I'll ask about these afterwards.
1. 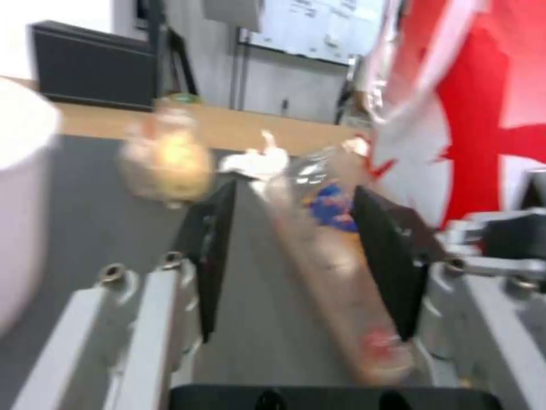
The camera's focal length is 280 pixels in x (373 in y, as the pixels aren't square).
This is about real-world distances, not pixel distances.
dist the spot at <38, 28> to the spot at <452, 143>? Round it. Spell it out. Twenty-five inches.
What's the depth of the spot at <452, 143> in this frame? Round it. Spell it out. Twelve inches.
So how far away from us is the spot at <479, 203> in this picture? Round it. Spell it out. Eleven inches.
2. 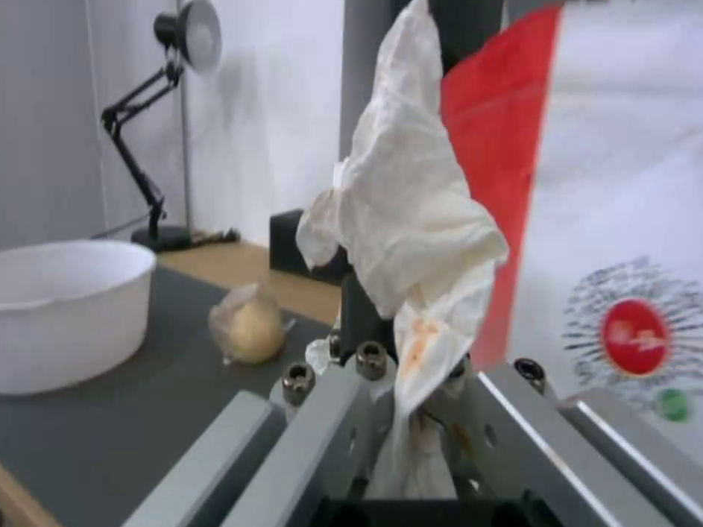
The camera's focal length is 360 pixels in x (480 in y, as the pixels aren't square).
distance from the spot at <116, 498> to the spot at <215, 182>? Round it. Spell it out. Thirty-five inches.
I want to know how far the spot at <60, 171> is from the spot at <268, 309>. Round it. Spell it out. Forty-two inches.
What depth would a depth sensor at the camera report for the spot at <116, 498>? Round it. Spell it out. Thirteen inches.
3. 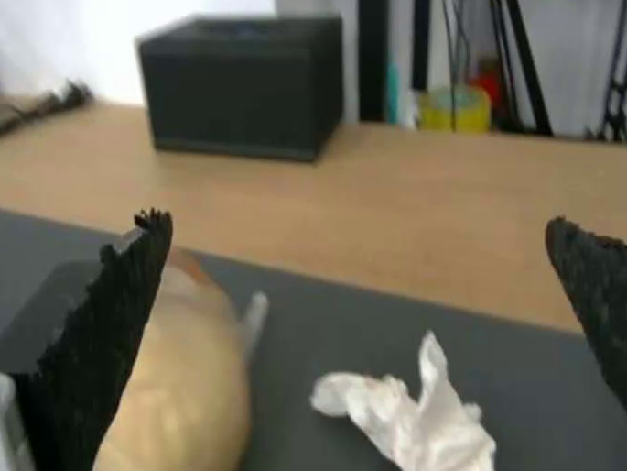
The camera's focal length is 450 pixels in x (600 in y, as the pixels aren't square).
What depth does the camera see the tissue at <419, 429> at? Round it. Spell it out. Six inches.
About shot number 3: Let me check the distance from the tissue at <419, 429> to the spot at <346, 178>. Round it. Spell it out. Eleven inches.
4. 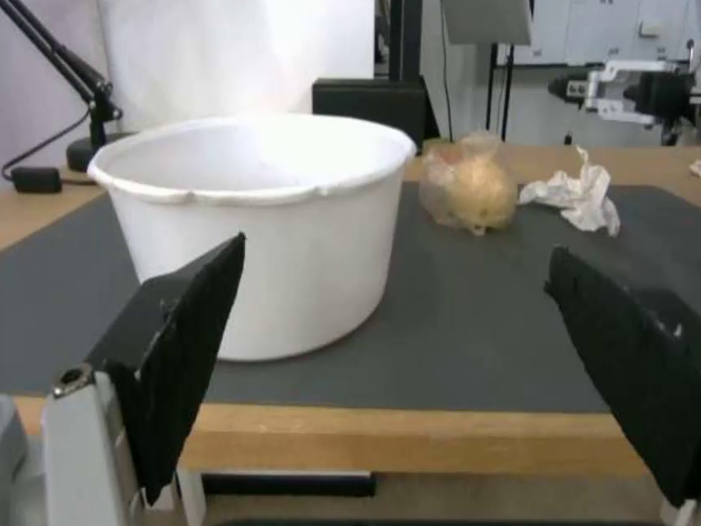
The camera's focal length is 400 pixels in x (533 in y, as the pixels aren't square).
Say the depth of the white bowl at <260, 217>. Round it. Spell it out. Eight inches.
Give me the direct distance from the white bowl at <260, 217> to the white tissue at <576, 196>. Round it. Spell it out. Fifteen inches.
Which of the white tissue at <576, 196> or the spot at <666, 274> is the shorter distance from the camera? The spot at <666, 274>.
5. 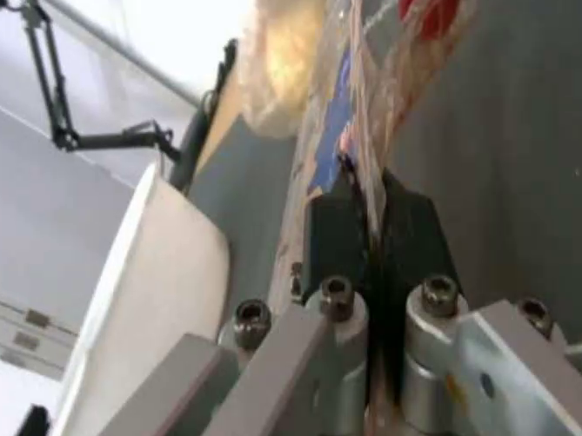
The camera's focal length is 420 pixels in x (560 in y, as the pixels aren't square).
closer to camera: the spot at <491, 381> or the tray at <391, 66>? The spot at <491, 381>.
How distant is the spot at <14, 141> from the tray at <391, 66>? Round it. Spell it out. Fifty-one inches.
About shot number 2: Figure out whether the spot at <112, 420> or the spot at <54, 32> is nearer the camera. The spot at <112, 420>.
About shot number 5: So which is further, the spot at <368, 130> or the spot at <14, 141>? The spot at <14, 141>.
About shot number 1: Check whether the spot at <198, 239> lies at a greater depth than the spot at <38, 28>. Nope.
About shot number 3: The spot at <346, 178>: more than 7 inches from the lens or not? Yep.
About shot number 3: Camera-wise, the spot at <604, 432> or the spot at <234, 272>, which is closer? The spot at <604, 432>.
